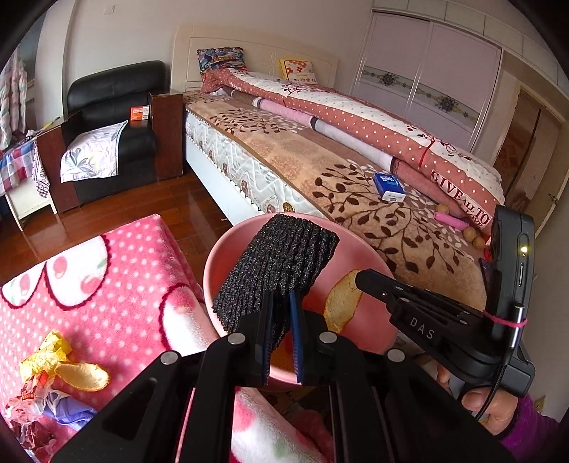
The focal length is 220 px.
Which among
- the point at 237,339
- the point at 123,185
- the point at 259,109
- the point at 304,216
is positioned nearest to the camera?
the point at 237,339

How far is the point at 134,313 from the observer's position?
0.186m

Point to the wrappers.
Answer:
(46, 359)

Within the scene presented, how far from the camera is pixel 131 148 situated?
90.2 centimetres

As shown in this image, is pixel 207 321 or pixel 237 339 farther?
pixel 207 321

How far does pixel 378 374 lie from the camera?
63 millimetres

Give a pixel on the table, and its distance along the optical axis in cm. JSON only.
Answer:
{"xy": [117, 284], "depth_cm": 20.1}

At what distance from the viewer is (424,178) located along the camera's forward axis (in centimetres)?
45.5

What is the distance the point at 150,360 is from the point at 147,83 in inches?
68.85

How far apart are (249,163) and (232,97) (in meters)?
0.802

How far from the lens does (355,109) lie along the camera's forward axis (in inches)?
21.63

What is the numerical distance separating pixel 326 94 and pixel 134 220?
1049 mm

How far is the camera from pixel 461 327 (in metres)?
0.086

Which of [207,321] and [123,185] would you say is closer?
[207,321]

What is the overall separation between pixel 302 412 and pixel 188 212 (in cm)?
103.1

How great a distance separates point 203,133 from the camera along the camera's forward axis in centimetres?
88.8

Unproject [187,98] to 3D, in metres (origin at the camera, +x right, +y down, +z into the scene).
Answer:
(-0.612, -0.918, 1.088)

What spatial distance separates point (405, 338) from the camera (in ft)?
1.180

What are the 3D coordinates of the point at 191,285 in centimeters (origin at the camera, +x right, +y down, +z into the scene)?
(-10.9, 5.2, 24.4)

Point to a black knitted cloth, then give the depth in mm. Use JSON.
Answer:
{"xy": [277, 263], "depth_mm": 135}
